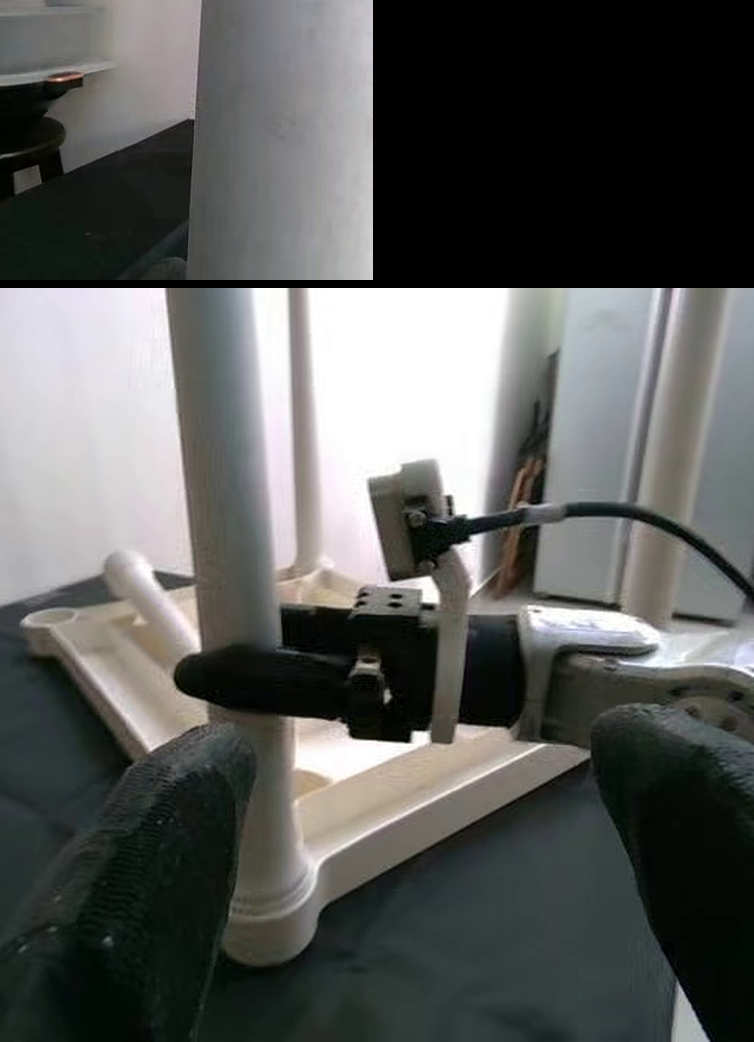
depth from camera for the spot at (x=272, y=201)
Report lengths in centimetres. 6.1
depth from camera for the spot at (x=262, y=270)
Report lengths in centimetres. 6.4
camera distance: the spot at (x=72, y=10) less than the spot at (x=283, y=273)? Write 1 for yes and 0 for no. 0
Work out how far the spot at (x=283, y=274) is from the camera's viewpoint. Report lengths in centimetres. 6.3
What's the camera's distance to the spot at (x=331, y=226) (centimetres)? 6.0
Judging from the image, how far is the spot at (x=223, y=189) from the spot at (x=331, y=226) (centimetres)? 1.6
